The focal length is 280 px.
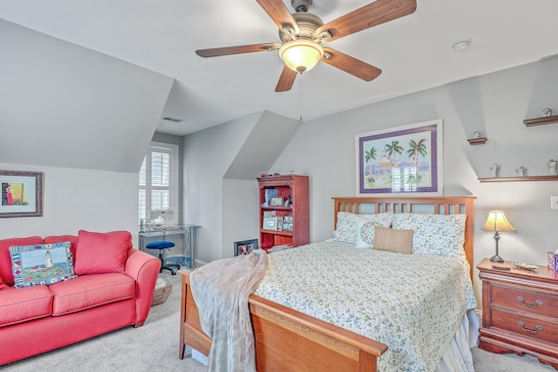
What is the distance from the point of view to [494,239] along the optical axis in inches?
108

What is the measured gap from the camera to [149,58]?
2751 mm

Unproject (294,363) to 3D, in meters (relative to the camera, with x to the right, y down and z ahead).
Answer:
(0.09, 0.95, 1.46)

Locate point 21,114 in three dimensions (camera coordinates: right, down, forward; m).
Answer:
(-2.65, -0.73, 3.08)

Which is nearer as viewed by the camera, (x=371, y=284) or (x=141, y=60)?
(x=371, y=284)

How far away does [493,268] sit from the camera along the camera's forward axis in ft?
7.84

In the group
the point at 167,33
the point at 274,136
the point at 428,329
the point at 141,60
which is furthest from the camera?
the point at 274,136

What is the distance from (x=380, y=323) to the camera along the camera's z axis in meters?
1.31

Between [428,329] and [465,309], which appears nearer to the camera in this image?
[428,329]

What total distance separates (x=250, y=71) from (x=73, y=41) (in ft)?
5.00

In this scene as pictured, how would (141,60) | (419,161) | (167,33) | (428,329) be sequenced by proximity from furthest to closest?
1. (419,161)
2. (141,60)
3. (167,33)
4. (428,329)

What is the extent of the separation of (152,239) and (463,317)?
16.5 feet

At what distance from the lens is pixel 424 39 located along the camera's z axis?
228 cm

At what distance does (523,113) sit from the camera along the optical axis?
2651 millimetres

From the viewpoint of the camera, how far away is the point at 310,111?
4.27 m

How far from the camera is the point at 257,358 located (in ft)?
5.51

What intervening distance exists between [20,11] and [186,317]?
2.58 metres

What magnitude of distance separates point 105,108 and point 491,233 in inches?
173

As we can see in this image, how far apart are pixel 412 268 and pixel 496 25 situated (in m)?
1.93

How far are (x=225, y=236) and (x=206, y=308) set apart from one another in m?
3.02

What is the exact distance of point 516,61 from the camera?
261cm

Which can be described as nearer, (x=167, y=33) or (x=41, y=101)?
(x=167, y=33)

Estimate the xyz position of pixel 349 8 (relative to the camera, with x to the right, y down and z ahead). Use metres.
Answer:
(0.47, -1.18, 1.92)
